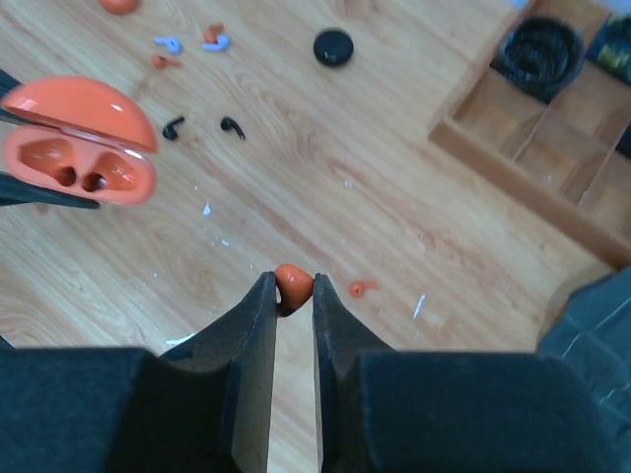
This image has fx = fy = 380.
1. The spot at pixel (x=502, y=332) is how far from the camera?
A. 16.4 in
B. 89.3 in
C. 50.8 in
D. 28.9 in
A
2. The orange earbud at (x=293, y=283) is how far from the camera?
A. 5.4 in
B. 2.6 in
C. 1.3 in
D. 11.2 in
A
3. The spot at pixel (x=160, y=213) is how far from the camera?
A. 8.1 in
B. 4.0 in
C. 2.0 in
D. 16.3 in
D
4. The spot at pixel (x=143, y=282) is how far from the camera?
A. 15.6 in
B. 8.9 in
A
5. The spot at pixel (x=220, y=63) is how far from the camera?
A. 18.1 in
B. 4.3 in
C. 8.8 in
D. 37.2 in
A
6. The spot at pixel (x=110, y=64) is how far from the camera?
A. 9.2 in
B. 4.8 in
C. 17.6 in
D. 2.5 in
C
